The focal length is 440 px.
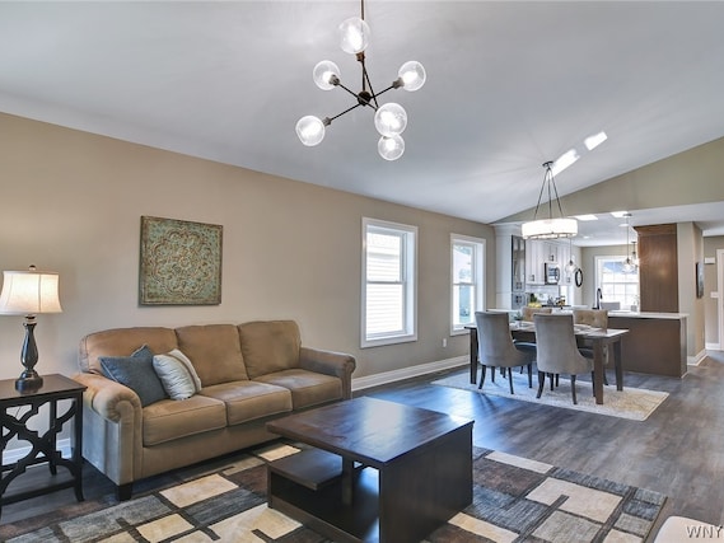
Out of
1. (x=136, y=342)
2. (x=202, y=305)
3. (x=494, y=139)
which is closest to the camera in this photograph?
(x=136, y=342)

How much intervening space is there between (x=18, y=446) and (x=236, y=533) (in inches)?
73.7

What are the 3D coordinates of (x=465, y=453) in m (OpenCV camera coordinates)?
(0.59, 1.05, 2.55)

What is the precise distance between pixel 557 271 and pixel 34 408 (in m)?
9.83

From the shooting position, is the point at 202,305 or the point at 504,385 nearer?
the point at 202,305

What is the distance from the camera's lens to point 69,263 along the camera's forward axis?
125 inches

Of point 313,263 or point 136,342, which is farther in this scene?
point 313,263

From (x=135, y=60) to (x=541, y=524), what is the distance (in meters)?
3.57

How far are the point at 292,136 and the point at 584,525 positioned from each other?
350 cm

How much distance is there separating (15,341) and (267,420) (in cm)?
180

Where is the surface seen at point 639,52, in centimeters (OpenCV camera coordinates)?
(222, -175, 358)

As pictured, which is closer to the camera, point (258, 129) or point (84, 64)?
point (84, 64)

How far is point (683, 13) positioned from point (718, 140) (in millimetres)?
3586

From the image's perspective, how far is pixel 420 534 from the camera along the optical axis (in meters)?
2.21

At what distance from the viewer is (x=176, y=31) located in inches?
99.6

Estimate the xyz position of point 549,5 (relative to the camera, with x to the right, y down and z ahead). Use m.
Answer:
(1.20, -1.70, 2.85)

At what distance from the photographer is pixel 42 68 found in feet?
8.72

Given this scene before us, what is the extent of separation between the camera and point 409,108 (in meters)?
3.85

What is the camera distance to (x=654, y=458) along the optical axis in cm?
330

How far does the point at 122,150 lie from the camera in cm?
344

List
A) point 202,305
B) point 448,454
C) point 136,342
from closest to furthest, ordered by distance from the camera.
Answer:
point 448,454 → point 136,342 → point 202,305

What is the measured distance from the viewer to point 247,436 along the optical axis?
3.17m

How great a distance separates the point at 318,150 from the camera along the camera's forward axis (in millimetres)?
4294
